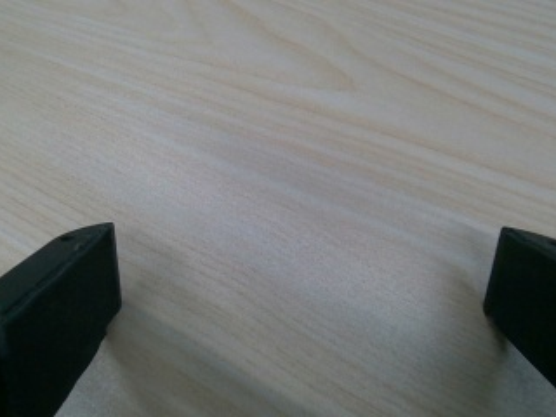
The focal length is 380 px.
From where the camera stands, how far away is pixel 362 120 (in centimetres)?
12.5

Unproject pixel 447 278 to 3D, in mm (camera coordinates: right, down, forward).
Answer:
(45, 19, 102)

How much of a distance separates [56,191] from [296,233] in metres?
0.072

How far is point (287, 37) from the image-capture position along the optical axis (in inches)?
5.54

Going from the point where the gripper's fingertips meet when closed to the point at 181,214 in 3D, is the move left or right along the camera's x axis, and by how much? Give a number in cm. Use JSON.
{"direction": "left", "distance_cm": 3.2}

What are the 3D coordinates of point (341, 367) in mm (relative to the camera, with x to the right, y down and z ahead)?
(15, 38, 91)

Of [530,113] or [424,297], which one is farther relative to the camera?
[530,113]

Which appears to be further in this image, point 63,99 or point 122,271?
point 63,99

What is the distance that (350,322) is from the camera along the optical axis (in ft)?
0.315

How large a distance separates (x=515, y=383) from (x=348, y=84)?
99 mm

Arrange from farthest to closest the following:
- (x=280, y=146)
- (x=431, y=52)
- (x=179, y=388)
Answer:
1. (x=431, y=52)
2. (x=280, y=146)
3. (x=179, y=388)

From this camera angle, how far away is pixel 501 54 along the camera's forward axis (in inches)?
5.51

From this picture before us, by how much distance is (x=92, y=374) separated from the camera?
0.289 feet

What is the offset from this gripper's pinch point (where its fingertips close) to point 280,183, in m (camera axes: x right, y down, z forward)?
(-0.004, -0.014, 0.000)

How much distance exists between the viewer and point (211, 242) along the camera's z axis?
10.4 centimetres

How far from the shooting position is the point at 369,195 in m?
0.112

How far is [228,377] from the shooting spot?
89mm

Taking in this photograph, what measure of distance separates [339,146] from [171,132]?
0.054 metres

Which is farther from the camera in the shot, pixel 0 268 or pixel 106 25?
pixel 106 25

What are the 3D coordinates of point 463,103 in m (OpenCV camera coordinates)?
(0.062, -0.035, 0.129)

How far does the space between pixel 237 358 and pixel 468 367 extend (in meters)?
0.056

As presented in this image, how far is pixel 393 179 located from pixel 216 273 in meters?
0.059

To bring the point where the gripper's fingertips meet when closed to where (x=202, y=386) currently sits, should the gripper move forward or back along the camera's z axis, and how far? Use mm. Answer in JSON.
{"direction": "back", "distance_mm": 25}

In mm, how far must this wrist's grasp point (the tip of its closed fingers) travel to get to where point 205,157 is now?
35

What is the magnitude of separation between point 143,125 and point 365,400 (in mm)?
101

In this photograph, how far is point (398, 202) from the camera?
11.2cm

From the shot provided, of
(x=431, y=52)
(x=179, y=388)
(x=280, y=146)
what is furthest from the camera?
(x=431, y=52)
